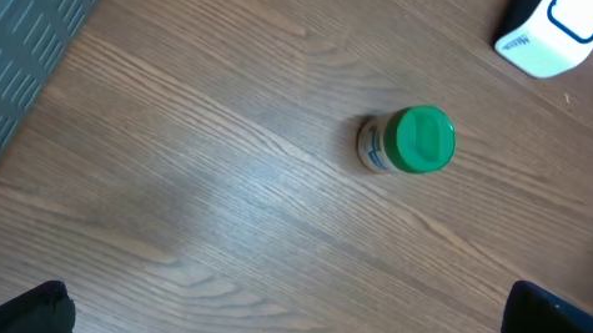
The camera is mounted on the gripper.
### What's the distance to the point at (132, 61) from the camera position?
The depth is 394mm.

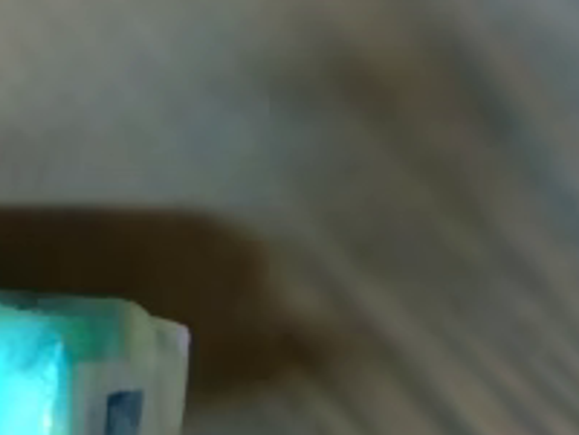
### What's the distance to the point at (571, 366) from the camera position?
The depth is 141mm.

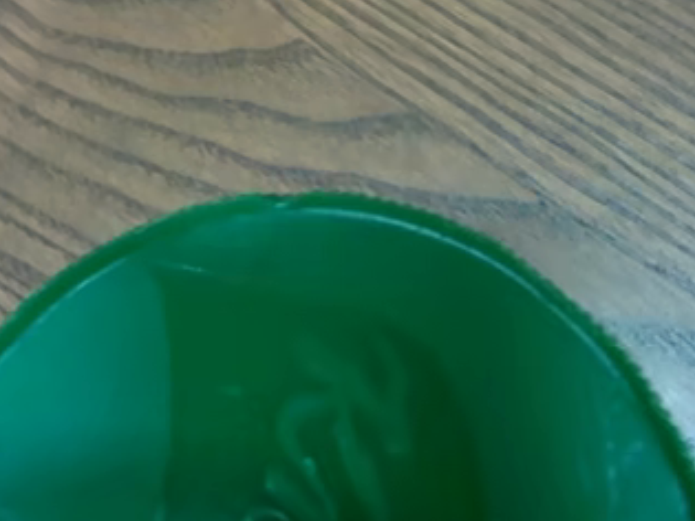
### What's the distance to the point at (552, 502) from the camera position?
The depth is 66mm.

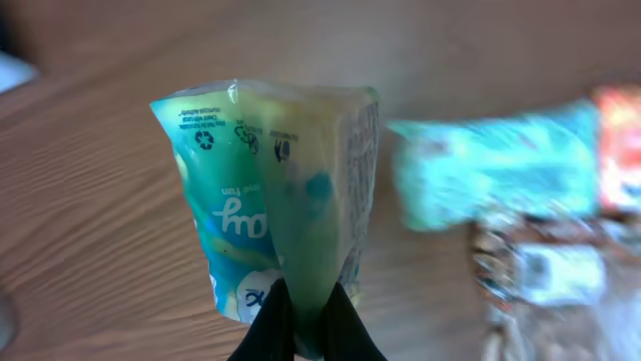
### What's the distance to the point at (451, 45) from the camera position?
The depth is 230mm.

